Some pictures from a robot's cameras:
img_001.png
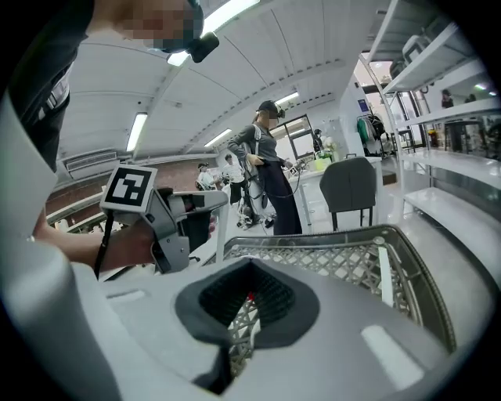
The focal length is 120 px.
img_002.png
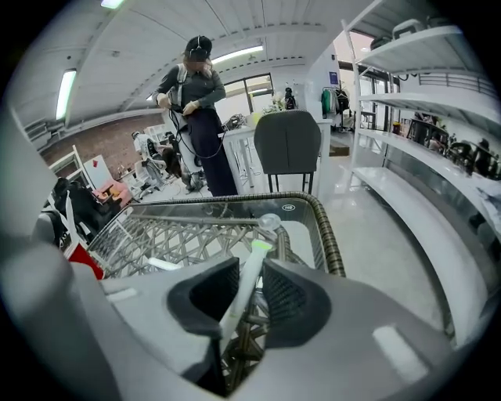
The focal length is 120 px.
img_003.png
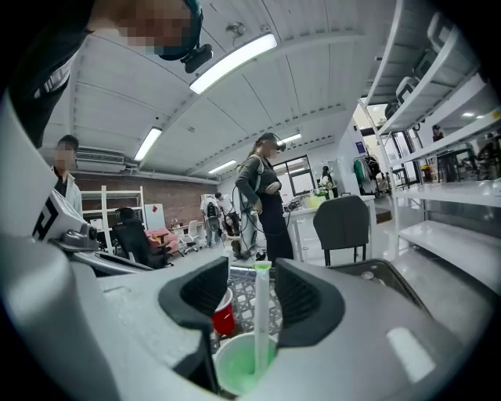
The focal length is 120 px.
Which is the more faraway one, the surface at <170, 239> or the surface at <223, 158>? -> The surface at <223, 158>, it's more distant.
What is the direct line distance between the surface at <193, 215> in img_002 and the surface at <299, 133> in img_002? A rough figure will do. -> Approximately 2 ft.
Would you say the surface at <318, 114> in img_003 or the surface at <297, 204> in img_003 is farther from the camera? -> The more distant is the surface at <318, 114> in img_003.
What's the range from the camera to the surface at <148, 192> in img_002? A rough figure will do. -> It's about 8 ft away.
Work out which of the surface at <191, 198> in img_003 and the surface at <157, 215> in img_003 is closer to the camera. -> That's the surface at <157, 215> in img_003.
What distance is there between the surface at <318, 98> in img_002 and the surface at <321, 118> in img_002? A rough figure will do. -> Approximately 2 ft.
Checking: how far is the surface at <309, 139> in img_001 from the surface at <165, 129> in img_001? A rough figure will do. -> Straight line: 16 ft.
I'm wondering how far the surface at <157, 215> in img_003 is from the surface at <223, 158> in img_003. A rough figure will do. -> It comes to 9 ft.
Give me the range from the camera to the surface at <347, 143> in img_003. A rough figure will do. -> The camera is 11 ft from the surface at <347, 143> in img_003.
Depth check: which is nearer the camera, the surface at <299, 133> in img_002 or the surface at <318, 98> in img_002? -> The nearer one is the surface at <299, 133> in img_002.
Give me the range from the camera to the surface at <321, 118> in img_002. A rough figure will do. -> 10 ft or so.
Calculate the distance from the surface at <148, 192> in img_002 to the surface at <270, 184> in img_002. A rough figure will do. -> Looks like 11 ft.
